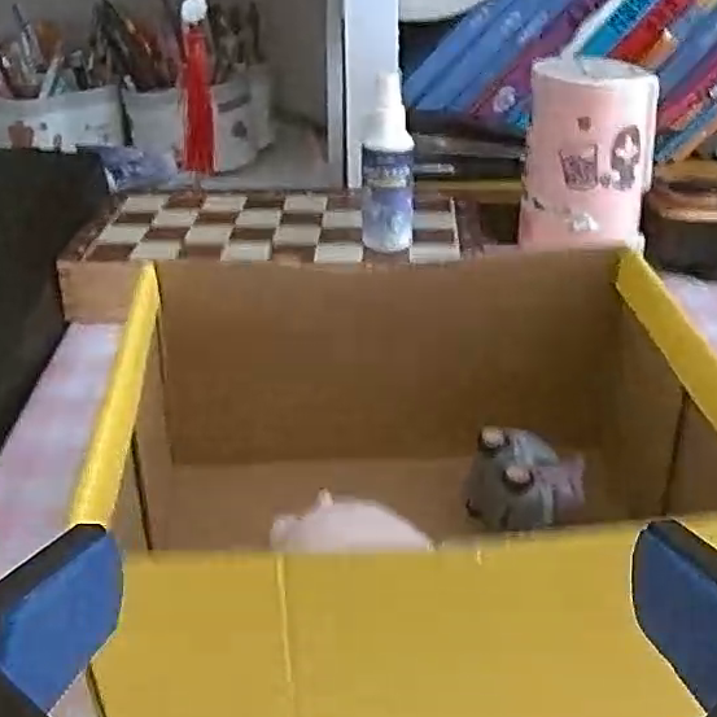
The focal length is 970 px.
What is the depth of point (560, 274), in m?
0.462
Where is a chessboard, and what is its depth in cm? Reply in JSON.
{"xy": [248, 227], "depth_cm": 66.8}
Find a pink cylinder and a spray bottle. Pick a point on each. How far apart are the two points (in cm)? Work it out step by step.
Pink cylinder: pixel (585, 156), depth ≈ 61.5 cm
Spray bottle: pixel (387, 169), depth ≈ 60.7 cm
Gap across the image ≈ 13.0 cm
Depth gap = 61.5 - 60.7 = 0.8 cm
Distance = √(gap across the image² + depth gap²) = √(13.0² + 0.8²) = 13.0 cm
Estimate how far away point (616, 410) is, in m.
0.469
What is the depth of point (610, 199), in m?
0.625
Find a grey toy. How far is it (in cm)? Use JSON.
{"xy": [520, 473], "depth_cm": 42.0}
